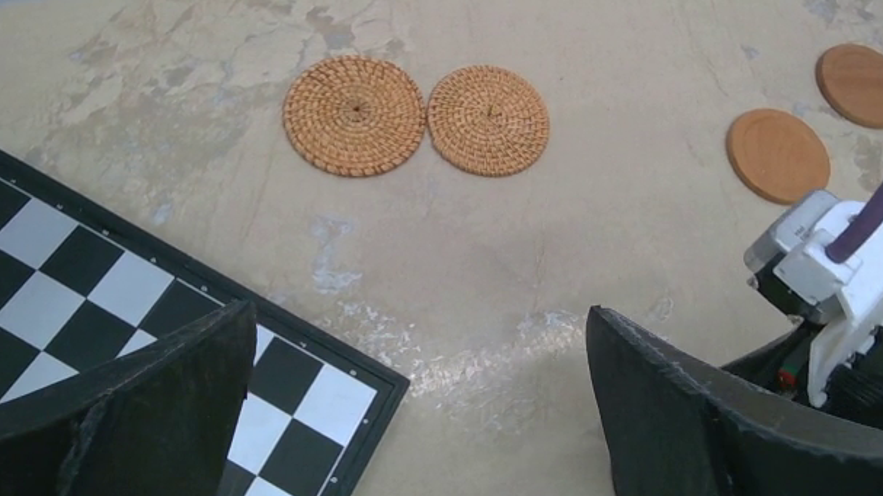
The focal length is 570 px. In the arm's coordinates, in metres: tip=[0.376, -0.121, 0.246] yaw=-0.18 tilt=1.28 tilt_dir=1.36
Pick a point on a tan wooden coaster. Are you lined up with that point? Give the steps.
Tan wooden coaster: pixel (352, 108)
Going straight down, the gripper lands at: (393, 413)
Offset right in the image ≈ -0.039 m
Offset up in the image ≈ 0.223 m
Image right, in the arm's axes = (cos(yaw), sin(yaw)) = (cos(-0.18), sin(-0.18)) = (0.984, -0.179)
Image up, in the arm's axes = (-sin(yaw), cos(yaw)) = (0.179, 0.984)
Move = offset right × image right + offset up × image up = -0.039 × (0.984, -0.179) + 0.223 × (0.179, 0.984) = (0.002, 0.226) m
New position = tip + move = (0.376, -0.121) + (0.002, 0.226) = (0.378, 0.105) m
Distance to move = √(0.002² + 0.226²) = 0.226 m
Lined up (within 0.02 m)? 0.226 ≥ 0.02, so no
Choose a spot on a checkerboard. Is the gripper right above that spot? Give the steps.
Checkerboard: pixel (79, 290)
Going straight down, the gripper lands at: (393, 413)
Offset right in the image ≈ -0.191 m
Offset up in the image ≈ 0.067 m
Image right, in the arm's axes = (cos(yaw), sin(yaw)) = (cos(-0.18), sin(-0.18)) = (0.984, -0.179)
Image up, in the arm's axes = (-sin(yaw), cos(yaw)) = (0.179, 0.984)
Move = offset right × image right + offset up × image up = -0.191 × (0.984, -0.179) + 0.067 × (0.179, 0.984) = (-0.176, 0.100) m
New position = tip + move = (0.376, -0.121) + (-0.176, 0.100) = (0.200, -0.021) m
Distance to move = √((-0.176)² + 0.100²) = 0.202 m
Lined up (within 0.02 m)? 0.202 ≥ 0.02, so no
